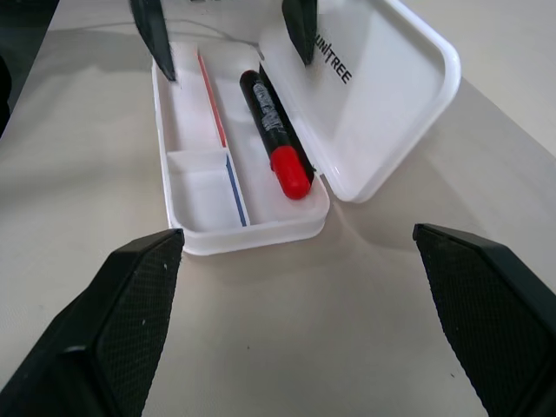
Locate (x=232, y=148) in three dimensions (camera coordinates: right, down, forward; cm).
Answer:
(-3.0, -4.3, 24.7)

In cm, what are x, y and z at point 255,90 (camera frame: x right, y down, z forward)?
(-1.3, -8.7, 25.3)

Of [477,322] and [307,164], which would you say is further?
[307,164]

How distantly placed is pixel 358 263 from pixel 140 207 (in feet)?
0.433

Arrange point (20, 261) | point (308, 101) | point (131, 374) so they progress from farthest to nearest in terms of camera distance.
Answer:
1. point (308, 101)
2. point (20, 261)
3. point (131, 374)

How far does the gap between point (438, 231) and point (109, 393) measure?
0.085 meters

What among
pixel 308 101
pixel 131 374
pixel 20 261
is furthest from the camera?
pixel 308 101

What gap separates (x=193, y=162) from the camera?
0.217 meters

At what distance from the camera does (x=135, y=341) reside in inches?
2.70

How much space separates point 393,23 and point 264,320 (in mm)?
155

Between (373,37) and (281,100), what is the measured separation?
0.099 metres

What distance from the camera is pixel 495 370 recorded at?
0.066 m

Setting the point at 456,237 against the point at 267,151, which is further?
the point at 267,151

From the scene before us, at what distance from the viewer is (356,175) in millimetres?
198

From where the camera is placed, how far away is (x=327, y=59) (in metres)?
0.210

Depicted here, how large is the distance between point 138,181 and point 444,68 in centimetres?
17.8

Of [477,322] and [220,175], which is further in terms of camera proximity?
[220,175]

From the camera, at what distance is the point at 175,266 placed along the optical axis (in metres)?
0.096

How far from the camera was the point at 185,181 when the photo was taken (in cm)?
22.0

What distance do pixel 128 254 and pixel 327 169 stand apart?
0.165 meters

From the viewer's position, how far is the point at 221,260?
0.627ft

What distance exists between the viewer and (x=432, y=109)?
0.145 m

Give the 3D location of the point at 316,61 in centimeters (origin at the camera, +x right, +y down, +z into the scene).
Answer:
(2.8, -9.5, 22.1)
